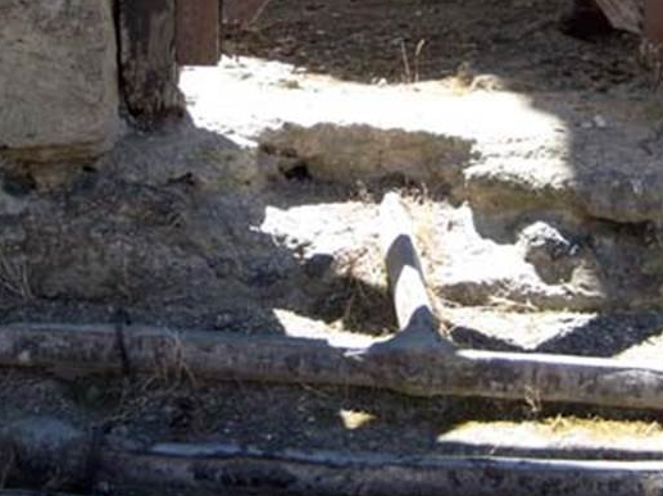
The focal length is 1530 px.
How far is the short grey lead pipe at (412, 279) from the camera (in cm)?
255.5
